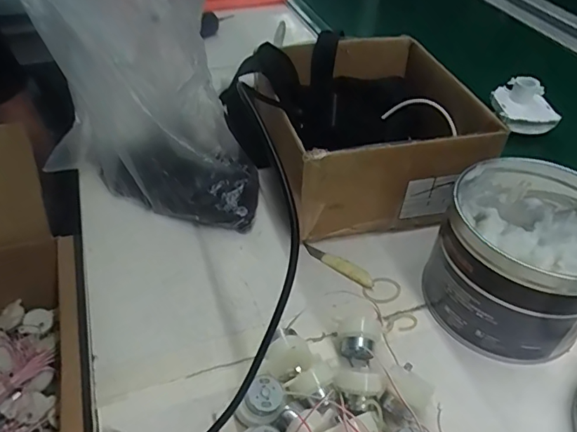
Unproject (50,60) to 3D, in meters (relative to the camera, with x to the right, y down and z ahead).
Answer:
(-0.761, -0.496, 1.530)

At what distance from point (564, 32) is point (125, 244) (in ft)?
2.79

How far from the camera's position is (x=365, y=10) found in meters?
1.53

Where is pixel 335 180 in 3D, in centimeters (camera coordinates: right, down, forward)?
(4.0, -3.0, 40.3)

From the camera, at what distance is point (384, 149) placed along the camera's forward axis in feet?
1.29

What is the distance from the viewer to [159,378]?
0.35 meters

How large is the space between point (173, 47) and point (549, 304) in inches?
14.93

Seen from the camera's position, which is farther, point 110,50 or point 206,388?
point 110,50

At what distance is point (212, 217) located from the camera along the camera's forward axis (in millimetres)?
454

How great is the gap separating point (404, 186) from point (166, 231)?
0.23 m

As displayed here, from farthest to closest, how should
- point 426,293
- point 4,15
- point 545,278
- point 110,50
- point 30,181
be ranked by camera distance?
point 4,15
point 30,181
point 110,50
point 426,293
point 545,278

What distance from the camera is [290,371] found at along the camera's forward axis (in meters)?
0.34

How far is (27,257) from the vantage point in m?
0.55

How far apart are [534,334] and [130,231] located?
35.4 centimetres

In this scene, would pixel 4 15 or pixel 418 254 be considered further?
pixel 4 15

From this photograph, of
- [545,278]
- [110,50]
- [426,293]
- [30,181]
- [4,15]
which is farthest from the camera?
[4,15]

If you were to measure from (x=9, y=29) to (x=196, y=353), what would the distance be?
123.1cm

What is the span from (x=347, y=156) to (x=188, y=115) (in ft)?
0.53

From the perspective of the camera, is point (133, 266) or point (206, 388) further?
point (133, 266)

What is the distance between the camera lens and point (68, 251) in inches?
21.58

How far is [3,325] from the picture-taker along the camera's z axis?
0.57m

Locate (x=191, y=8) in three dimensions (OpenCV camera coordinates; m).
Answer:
(-0.088, -0.190, 0.439)

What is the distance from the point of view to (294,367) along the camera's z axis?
340mm
